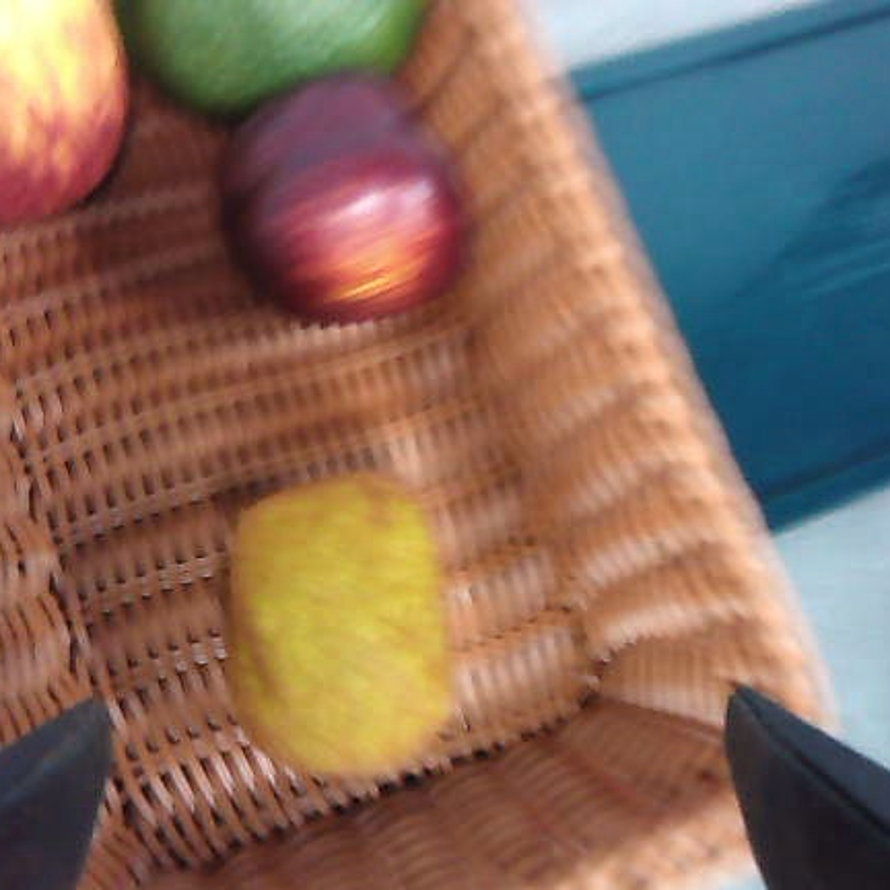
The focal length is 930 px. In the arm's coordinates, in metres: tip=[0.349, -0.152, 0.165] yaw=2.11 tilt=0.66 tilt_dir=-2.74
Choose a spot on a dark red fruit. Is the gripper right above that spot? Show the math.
Dark red fruit: pixel (345, 217)
Where the gripper would land: (386, 744)
Offset right in the image ≈ -0.011 m
Offset up in the image ≈ 0.123 m
Image right, in the arm's axes = (cos(yaw), sin(yaw)) = (cos(2.11), sin(2.11)) = (-0.513, 0.858)
Image up, in the arm's axes = (-sin(yaw), cos(yaw)) = (-0.858, -0.513)
Move = offset right × image right + offset up × image up = -0.011 × (-0.513, 0.858) + 0.123 × (-0.858, -0.513) = (-0.100, -0.073) m
New position = tip + move = (0.349, -0.152) + (-0.100, -0.073) = (0.249, -0.225) m
Length of the move = √((-0.100)² + (-0.073)²) = 0.124 m
Lined up (within 0.02 m)? 0.124 ≥ 0.02, so no
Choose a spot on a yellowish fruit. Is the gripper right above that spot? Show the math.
Yellowish fruit: pixel (340, 623)
Where the gripper would land: (386, 744)
Offset right in the image ≈ -0.010 m
Offset up in the image ≈ 0.026 m
Image right, in the arm's axes = (cos(yaw), sin(yaw)) = (cos(2.11), sin(2.11)) = (-0.513, 0.858)
Image up, in the arm's axes = (-sin(yaw), cos(yaw)) = (-0.858, -0.513)
Move = offset right × image right + offset up × image up = -0.010 × (-0.513, 0.858) + 0.026 × (-0.858, -0.513) = (-0.017, -0.022) m
New position = tip + move = (0.349, -0.152) + (-0.017, -0.022) = (0.332, -0.174) m
Length of the move = √((-0.017)² + (-0.022)²) = 0.028 m
Lined up (within 0.02 m)? 0.028 ≥ 0.02, so no
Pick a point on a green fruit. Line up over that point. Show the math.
Green fruit: pixel (264, 40)
Where the gripper would land: (386, 744)
Offset right in the image ≈ -0.033 m
Offset up in the image ≈ 0.174 m
Image right, in the arm's axes = (cos(yaw), sin(yaw)) = (cos(2.11), sin(2.11)) = (-0.513, 0.858)
Image up, in the arm's axes = (-sin(yaw), cos(yaw)) = (-0.858, -0.513)
Move = offset right × image right + offset up × image up = -0.033 × (-0.513, 0.858) + 0.174 × (-0.858, -0.513) = (-0.132, -0.118) m
New position = tip + move = (0.349, -0.152) + (-0.132, -0.118) = (0.217, -0.270) m
Length of the move = √((-0.132)² + (-0.118)²) = 0.177 m
Lined up already (within 0.02 m)? 0.177 ≥ 0.02, so no
